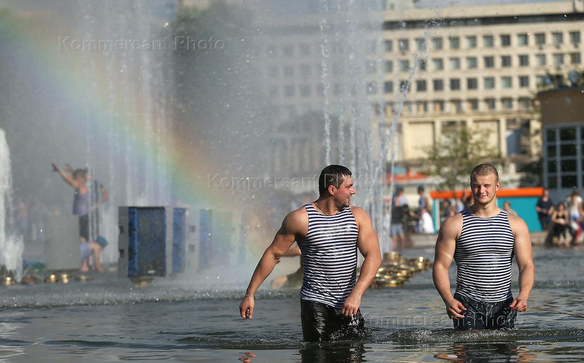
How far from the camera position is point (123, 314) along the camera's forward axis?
10172 millimetres

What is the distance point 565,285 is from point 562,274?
6.44 ft

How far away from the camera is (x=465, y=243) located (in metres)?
6.38

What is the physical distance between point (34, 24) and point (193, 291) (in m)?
10.8

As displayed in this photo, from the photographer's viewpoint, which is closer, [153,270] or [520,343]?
[520,343]

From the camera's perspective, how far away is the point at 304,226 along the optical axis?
6320mm

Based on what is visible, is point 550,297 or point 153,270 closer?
point 550,297

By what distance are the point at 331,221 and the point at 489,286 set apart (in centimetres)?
114

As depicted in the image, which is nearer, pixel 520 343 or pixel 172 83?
pixel 520 343

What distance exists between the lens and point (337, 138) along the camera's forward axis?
148 ft

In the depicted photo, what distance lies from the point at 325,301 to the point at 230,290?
678 centimetres

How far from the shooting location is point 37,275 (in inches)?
603

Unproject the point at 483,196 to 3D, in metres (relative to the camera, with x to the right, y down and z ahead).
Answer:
(1.26, 0.10, 6.36)

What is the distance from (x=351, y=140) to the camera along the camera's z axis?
68.9 feet

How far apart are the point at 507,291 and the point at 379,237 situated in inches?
564

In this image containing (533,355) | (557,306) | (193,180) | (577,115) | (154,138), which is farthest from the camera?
(577,115)

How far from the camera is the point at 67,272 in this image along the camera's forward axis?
15258mm

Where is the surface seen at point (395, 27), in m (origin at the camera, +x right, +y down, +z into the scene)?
(8.29, -12.35, 77.50)

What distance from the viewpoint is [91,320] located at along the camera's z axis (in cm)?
958

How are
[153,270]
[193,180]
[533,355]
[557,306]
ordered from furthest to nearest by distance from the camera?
[193,180] → [153,270] → [557,306] → [533,355]

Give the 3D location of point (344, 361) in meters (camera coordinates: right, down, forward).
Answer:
(0.33, 1.14, 6.10)

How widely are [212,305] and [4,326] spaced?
260cm

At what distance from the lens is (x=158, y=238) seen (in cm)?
1325
